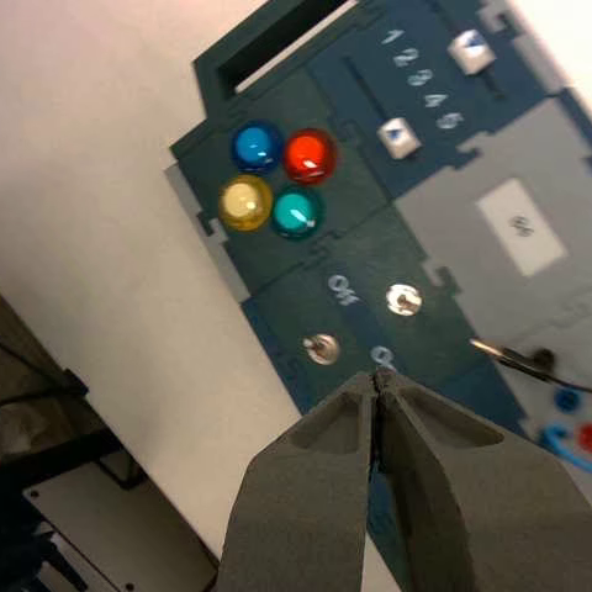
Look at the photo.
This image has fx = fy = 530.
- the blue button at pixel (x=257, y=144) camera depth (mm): 305
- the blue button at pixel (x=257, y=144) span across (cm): 3
